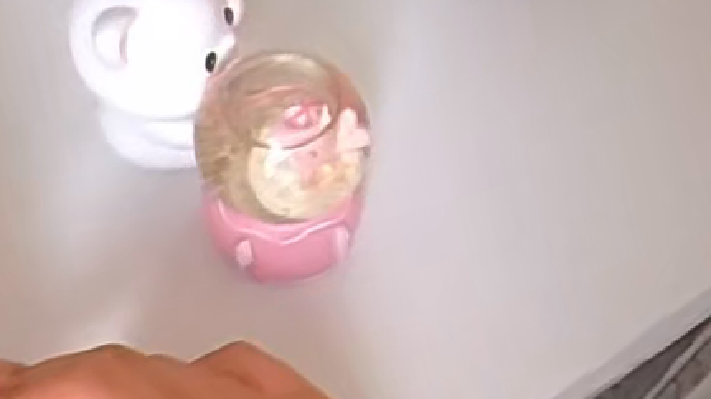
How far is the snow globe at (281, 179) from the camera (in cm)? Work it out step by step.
Endpoints: (281, 50), (281, 281)
Actual size ≈ 6.1 cm
Size in the image = 281 - 50 = 231 px
Focal length ≈ 1080 px
Depth = focal length · actual size / size in the image = 1080 · 6.1 / 231 = 28.5 cm
